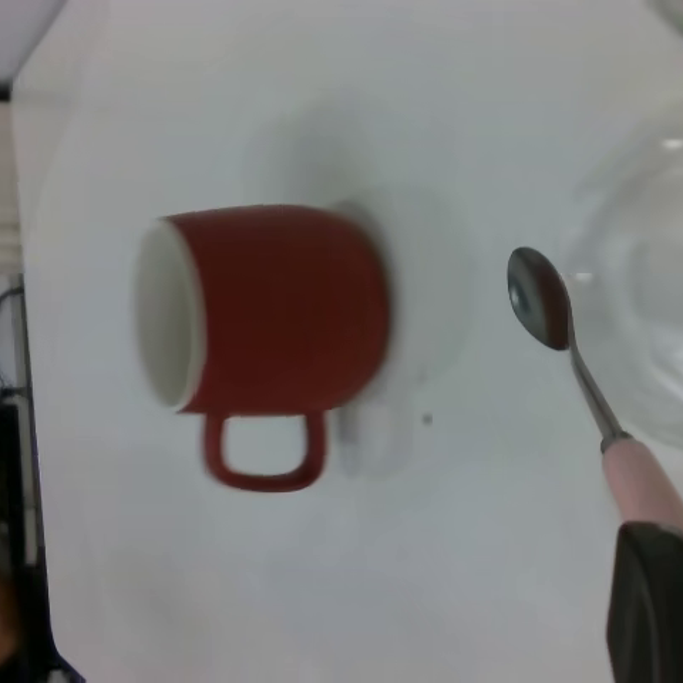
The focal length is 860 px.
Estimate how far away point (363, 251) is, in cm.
35.9
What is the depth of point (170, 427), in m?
0.58
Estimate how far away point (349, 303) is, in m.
0.34
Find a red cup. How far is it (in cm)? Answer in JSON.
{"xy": [265, 299], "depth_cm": 32.5}
